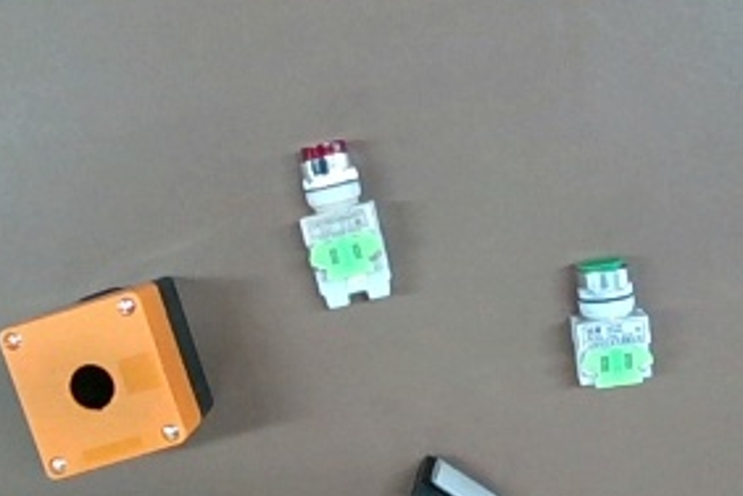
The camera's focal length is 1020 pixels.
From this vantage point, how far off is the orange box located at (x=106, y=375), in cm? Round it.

About 50 centimeters.

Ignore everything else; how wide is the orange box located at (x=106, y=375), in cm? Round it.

About 8 centimeters.

